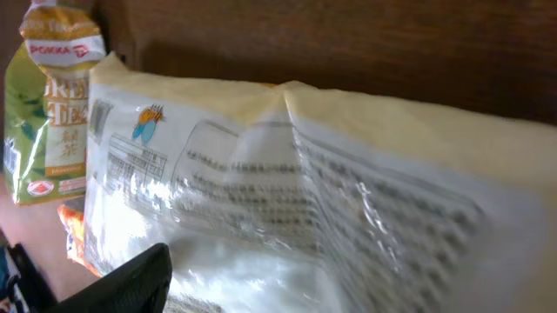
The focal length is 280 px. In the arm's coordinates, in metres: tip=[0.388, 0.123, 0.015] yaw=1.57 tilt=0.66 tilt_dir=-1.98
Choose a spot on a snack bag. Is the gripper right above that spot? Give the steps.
Snack bag: pixel (61, 51)
Spot straight below the gripper: (275, 258)
Gap right in the image ≈ -0.174 m
Gap up in the image ≈ 0.084 m
Image right, in the arm's axes = (cos(yaw), sin(yaw)) = (cos(1.57), sin(1.57)) = (0.001, 1.000)
Image up, in the arm's axes = (-sin(yaw), cos(yaw)) = (-1.000, 0.001)
Move = gap right * image right + gap up * image up = -0.174 * (0.001, 1.000) + 0.084 * (-1.000, 0.001) = (-0.084, -0.174) m
Target = tip + move = (0.388, 0.123) + (-0.084, -0.174) = (0.304, -0.051) m
Distance to move = sqrt((-0.084)^2 + (-0.174)^2) = 0.193 m
Lined up (within 0.02 m)? 0.193 >= 0.02, so no
